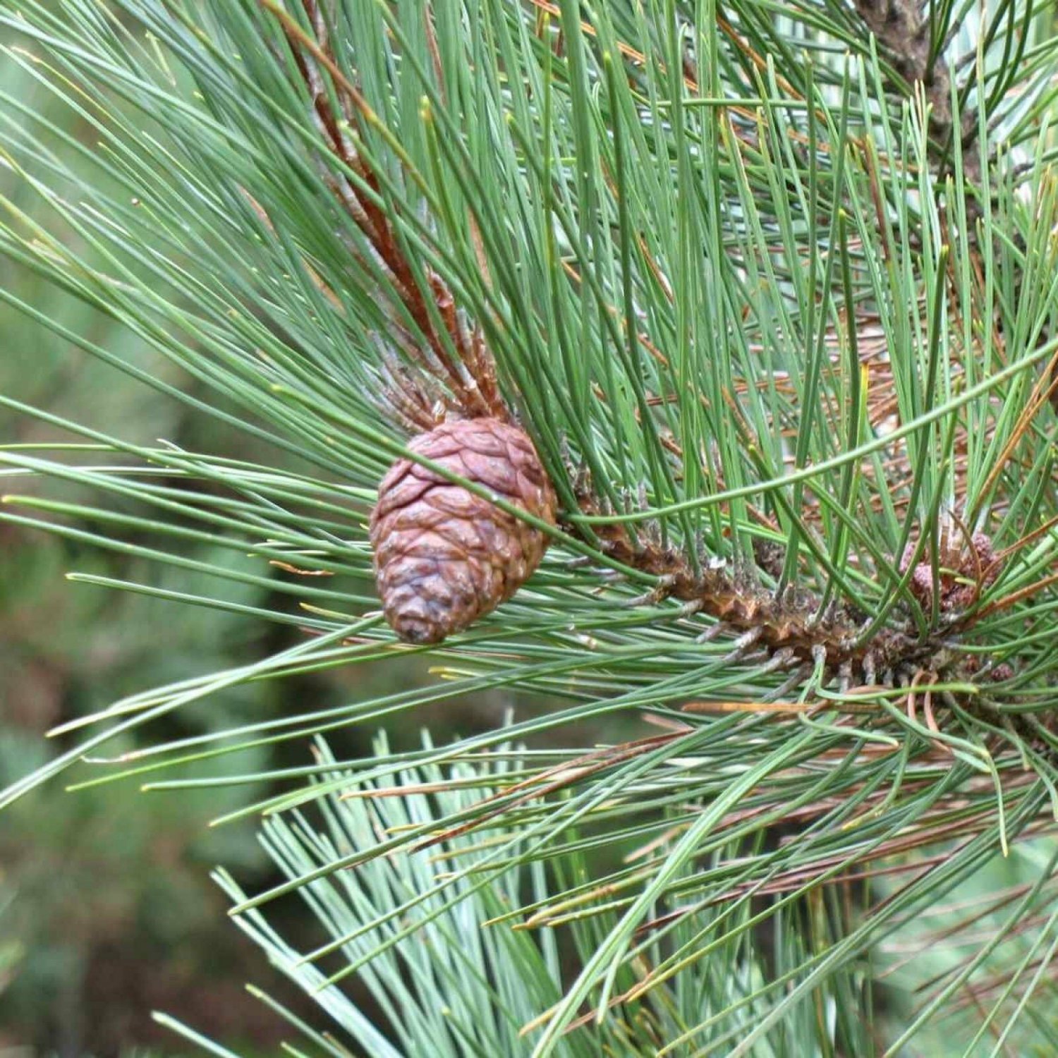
Estimate the camera's range to the brown pine cone located at (457, 529). Give it in centimetres. -> 44.9
What is the Euclidean distance between the point at (350, 363) and the brown pine cone located at (457, 529) (centimetres)? -> 7.1
I'm wondering how far the point at (412, 363) is from the point at (984, 654). Give it in centimetres. -> 18.1
At what distance from the camera does the point at (412, 363) appear (centimetres)? -> 48.6
What's the distance to the point at (984, 654) from the camera position (centimetres)? -> 54.7
what is distance of the point at (350, 363) to the camera
Give it in centimetres. -> 49.9
quick q: the point at (815, 637) under 30cm from the cam? Answer yes or no. -> No
